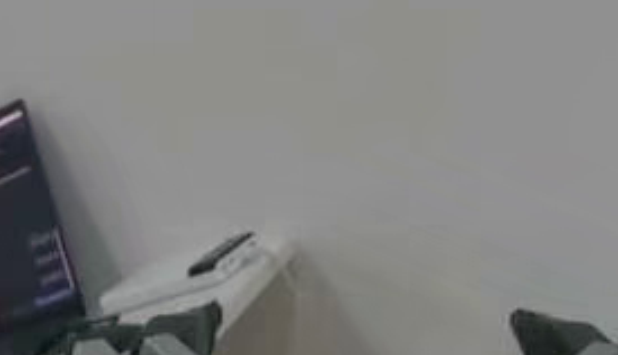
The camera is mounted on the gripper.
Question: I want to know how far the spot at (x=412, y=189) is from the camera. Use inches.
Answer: 28.2 in

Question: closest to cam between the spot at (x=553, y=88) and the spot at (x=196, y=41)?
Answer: The spot at (x=553, y=88)

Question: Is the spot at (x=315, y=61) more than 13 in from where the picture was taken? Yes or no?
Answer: Yes

